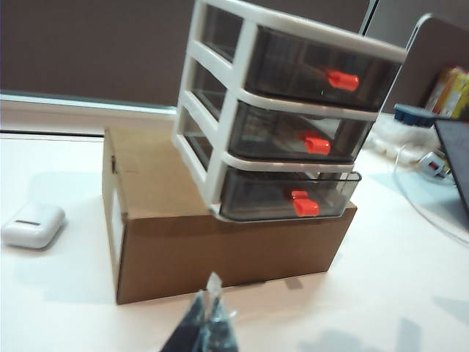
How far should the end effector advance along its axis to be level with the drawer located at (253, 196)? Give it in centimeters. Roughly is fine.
17 centimeters.
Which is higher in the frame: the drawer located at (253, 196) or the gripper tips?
The drawer located at (253, 196) is higher in the frame.
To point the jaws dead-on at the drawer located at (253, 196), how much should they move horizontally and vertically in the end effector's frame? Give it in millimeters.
In the gripper frame, pointing the fingers straight at the drawer located at (253, 196) calls for a shift of 18 millimeters to the right and 68 millimeters down.
